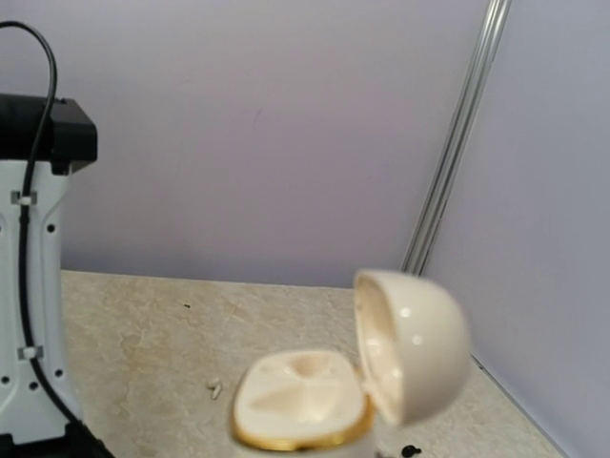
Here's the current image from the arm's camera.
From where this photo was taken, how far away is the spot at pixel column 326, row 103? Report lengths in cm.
84.9 centimetres
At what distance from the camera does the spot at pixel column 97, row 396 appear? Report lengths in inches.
21.0 inches
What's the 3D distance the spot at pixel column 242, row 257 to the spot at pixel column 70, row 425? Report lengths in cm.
64.5 centimetres
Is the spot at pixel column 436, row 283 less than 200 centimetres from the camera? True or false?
true
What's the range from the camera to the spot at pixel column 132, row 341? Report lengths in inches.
25.5 inches
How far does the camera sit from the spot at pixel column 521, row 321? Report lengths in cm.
77.9 centimetres
